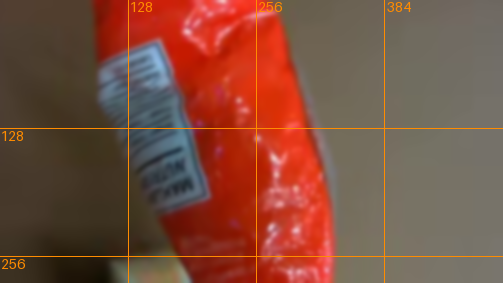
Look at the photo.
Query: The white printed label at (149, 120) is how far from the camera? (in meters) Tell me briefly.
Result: Its depth is about 0.064 m.
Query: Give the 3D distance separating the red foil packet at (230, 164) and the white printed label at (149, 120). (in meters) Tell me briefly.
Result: Estimated: 0.017 m.
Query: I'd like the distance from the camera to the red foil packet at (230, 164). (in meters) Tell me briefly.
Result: Looks like 0.062 m.
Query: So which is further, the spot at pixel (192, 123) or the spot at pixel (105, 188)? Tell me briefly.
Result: The more distant is the spot at pixel (105, 188).
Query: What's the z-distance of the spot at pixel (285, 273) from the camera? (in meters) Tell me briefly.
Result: The depth is 0.061 m.
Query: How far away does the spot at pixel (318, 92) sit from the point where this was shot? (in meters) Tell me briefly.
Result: 0.358 m, roughly.
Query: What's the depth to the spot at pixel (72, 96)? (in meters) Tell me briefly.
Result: Approximately 0.235 m.
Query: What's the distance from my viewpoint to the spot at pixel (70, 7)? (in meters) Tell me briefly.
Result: The depth is 0.257 m.
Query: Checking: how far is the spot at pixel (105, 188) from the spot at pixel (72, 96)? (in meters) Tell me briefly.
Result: Somewhere around 0.063 m.
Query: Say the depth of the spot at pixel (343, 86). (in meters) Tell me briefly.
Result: 0.358 m from the camera.
